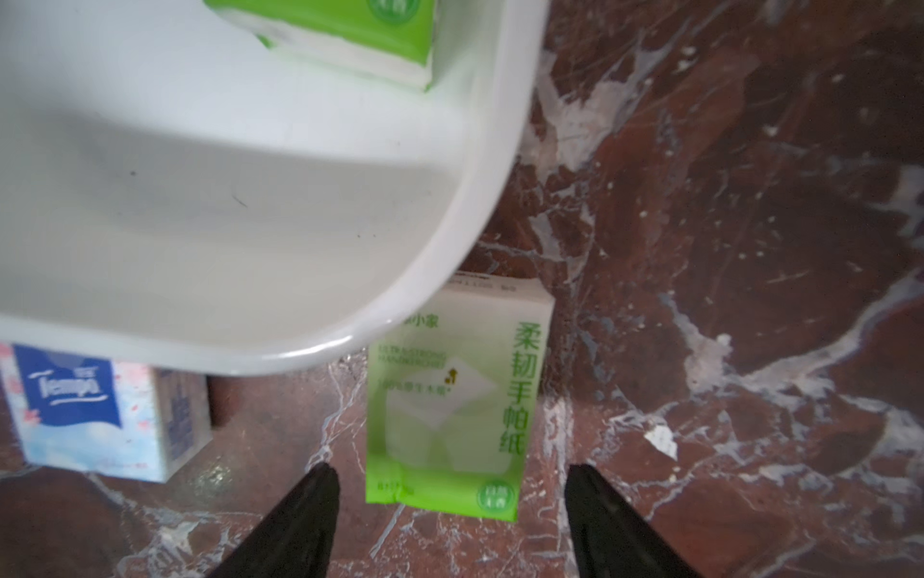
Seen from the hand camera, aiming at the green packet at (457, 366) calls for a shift up.
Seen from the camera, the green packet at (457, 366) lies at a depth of 95 millimeters.
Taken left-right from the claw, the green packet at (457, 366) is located 1 millimeter right.
